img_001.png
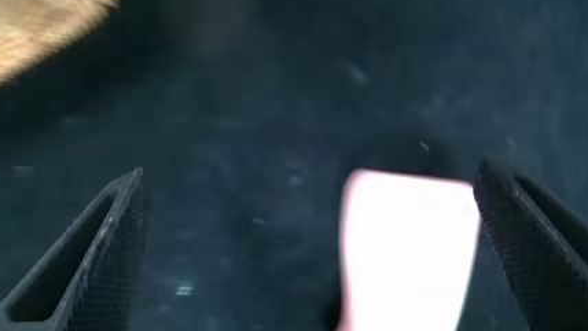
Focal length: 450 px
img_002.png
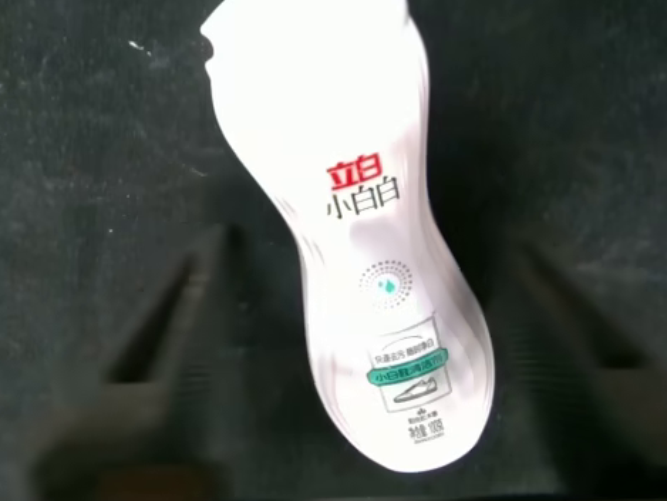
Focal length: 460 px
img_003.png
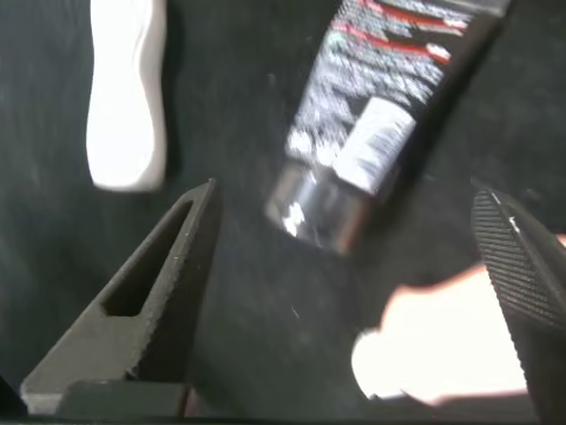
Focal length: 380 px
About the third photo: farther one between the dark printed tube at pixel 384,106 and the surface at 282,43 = The surface at 282,43.
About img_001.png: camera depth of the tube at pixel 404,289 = 0.171 m.
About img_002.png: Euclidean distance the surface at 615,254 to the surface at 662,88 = 0.046 m.
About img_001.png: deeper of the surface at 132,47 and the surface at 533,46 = The surface at 533,46.
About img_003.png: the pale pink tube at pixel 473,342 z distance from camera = 0.157 m.
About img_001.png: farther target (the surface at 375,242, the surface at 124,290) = The surface at 375,242.
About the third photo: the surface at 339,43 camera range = 0.175 m.
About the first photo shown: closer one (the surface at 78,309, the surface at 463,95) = The surface at 78,309.
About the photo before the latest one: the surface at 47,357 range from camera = 0.138 m.
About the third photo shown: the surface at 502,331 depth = 0.150 m.
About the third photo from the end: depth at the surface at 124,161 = 0.175 m.
